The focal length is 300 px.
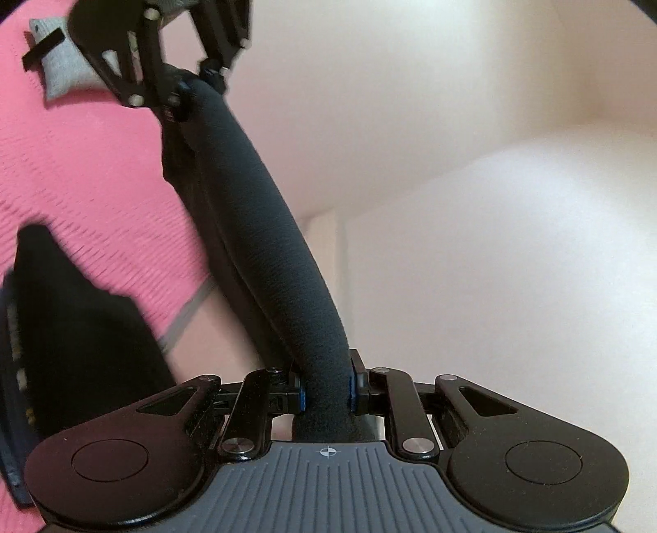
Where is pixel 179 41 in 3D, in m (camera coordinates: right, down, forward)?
(-0.670, -1.139, 0.982)

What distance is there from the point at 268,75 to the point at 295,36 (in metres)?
0.217

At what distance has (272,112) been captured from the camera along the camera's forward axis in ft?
3.956

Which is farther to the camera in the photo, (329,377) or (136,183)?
(136,183)

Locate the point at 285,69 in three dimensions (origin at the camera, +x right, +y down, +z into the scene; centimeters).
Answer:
(-16.4, -92.8, 108.6)

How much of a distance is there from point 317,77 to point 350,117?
0.767 feet

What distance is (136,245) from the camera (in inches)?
27.88

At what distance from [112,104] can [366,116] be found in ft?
3.352

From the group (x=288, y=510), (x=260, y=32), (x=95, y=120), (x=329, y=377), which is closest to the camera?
(x=288, y=510)

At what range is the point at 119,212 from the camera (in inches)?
26.92

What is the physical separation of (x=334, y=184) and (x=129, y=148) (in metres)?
0.899

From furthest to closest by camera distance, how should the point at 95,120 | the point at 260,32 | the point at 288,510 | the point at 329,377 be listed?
1. the point at 260,32
2. the point at 95,120
3. the point at 329,377
4. the point at 288,510

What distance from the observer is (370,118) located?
3.902 feet

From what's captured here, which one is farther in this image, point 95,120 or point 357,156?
point 357,156

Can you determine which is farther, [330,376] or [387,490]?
[330,376]

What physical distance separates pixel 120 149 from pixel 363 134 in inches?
38.42

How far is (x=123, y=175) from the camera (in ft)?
2.422

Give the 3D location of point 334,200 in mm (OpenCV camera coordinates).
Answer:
(49, -401, 1416)

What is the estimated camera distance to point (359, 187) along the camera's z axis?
1370 mm

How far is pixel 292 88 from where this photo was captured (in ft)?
3.730

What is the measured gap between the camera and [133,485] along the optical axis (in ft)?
0.131

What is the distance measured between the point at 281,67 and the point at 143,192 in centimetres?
79.6

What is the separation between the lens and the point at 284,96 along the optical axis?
1160mm
